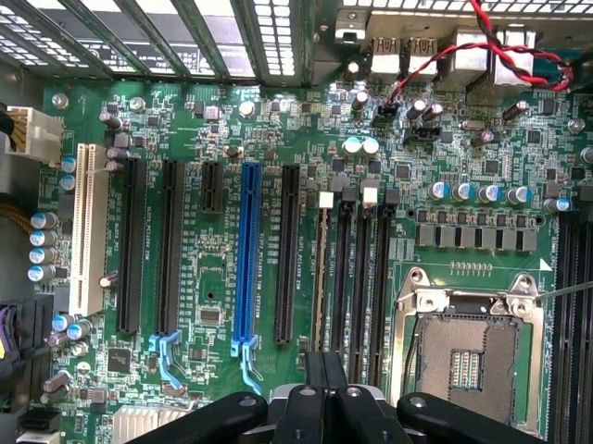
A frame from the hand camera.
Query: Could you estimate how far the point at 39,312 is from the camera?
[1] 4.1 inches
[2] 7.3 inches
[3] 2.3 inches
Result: [2] 7.3 inches
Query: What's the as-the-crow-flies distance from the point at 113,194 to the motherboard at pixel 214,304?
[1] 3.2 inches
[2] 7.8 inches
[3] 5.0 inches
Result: [1] 3.2 inches
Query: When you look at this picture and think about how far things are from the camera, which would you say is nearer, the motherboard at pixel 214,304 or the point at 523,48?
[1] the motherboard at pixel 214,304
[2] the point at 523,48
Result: [2] the point at 523,48
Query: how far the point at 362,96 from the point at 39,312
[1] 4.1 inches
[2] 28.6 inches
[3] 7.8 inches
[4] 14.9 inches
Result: [3] 7.8 inches
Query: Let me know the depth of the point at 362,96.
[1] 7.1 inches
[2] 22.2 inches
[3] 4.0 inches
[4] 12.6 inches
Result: [1] 7.1 inches
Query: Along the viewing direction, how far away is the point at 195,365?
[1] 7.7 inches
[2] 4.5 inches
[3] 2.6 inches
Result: [1] 7.7 inches
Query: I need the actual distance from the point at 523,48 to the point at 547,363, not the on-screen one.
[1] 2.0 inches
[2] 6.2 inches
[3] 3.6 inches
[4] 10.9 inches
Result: [2] 6.2 inches
